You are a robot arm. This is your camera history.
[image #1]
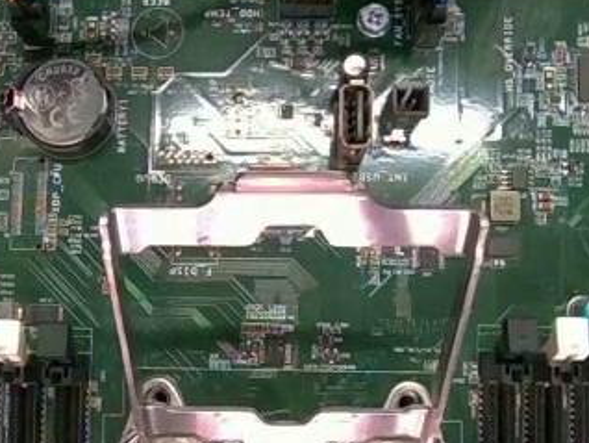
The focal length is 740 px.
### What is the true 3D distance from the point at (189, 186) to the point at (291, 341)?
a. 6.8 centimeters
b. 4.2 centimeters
b

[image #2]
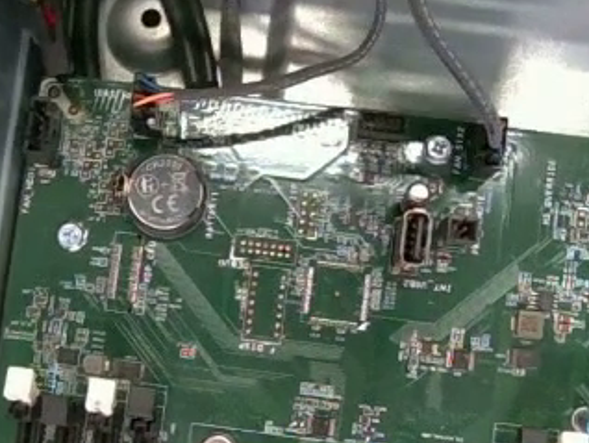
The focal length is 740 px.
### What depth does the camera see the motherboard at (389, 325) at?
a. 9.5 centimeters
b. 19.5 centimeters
b

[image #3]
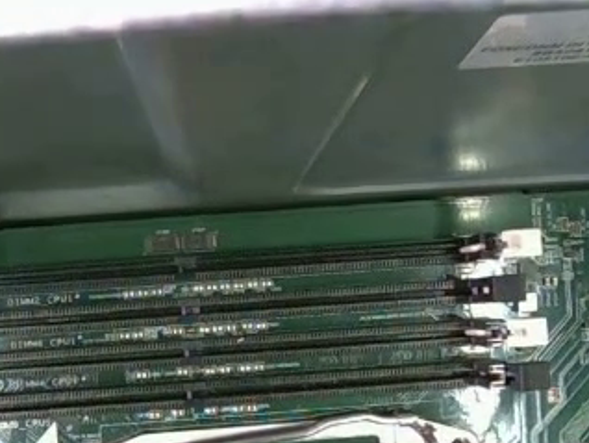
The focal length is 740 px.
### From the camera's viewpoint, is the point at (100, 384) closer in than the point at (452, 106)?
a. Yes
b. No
b

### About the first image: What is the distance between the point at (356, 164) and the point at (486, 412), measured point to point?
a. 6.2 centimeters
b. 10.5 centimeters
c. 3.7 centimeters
a

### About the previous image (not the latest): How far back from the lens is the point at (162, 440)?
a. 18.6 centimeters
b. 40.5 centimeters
a

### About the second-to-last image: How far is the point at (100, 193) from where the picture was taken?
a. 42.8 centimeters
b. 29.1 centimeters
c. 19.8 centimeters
c

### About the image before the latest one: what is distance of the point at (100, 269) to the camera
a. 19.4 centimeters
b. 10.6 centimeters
a

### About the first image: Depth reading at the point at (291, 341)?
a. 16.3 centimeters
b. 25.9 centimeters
a

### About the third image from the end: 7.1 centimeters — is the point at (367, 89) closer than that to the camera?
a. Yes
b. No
b

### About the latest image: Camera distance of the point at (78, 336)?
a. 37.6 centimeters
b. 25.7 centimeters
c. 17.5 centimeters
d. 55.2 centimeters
c

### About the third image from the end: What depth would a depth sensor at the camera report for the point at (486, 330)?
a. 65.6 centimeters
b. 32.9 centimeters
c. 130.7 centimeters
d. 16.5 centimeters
d

